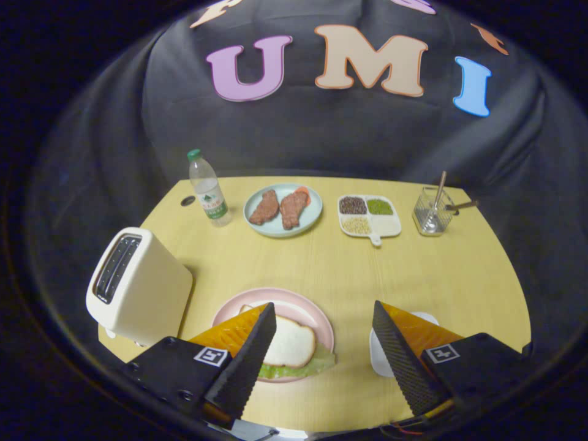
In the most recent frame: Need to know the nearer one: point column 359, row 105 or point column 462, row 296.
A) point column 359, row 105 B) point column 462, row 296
B) point column 462, row 296
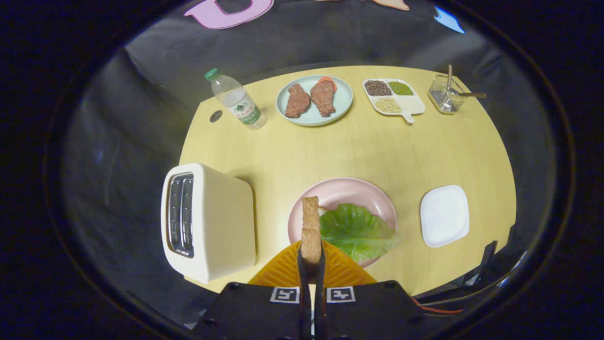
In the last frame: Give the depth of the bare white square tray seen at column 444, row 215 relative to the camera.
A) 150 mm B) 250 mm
B) 250 mm
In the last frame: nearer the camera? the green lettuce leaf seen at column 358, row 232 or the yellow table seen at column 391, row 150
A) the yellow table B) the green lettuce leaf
B) the green lettuce leaf
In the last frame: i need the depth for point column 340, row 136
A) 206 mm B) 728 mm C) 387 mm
C) 387 mm
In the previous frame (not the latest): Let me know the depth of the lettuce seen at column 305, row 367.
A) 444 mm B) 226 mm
B) 226 mm
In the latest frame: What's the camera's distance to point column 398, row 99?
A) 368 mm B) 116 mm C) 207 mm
A) 368 mm
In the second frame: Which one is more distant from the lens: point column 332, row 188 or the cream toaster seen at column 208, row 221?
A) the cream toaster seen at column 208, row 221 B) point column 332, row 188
B) point column 332, row 188
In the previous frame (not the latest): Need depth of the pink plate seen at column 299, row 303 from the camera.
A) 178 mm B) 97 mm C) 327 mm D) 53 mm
C) 327 mm
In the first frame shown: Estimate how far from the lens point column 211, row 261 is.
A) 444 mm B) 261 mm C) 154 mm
A) 444 mm
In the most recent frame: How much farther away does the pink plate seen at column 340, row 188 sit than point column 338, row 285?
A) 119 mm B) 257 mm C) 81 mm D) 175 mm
B) 257 mm
